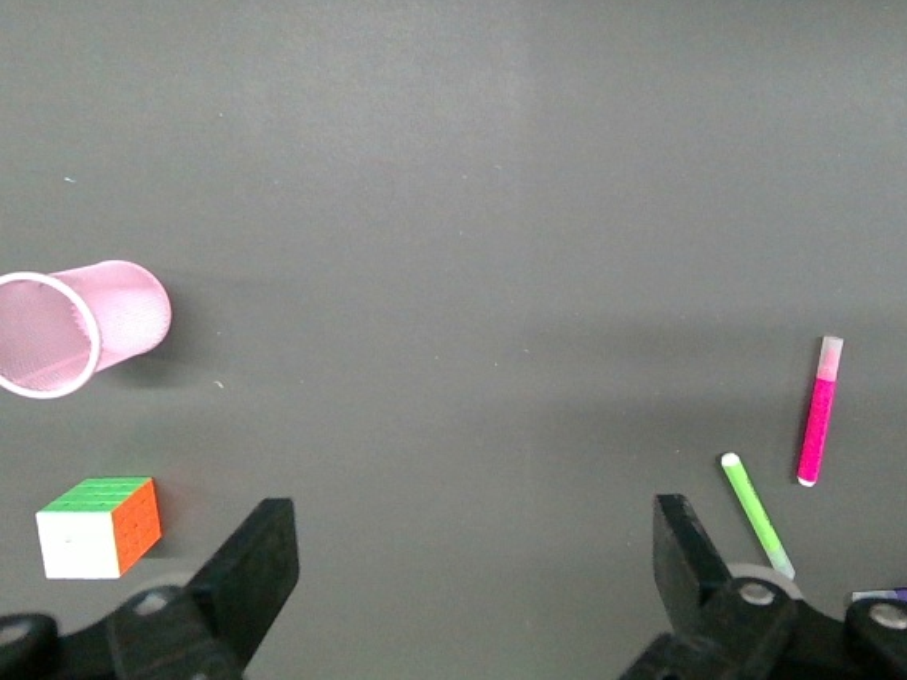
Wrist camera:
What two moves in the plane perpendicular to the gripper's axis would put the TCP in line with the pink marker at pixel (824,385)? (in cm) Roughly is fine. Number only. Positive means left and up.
(-27, -4)

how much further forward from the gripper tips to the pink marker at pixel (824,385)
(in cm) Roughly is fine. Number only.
35

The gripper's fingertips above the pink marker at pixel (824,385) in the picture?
no

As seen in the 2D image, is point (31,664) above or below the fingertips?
below

